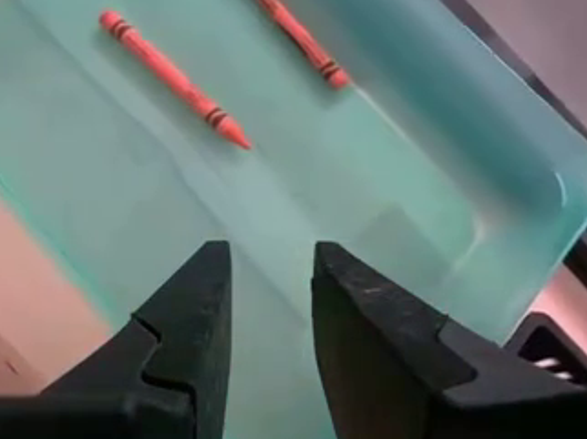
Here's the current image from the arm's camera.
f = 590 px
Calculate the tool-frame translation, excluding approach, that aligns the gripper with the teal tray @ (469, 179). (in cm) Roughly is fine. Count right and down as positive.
11, 5

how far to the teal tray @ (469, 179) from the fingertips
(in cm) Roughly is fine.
21

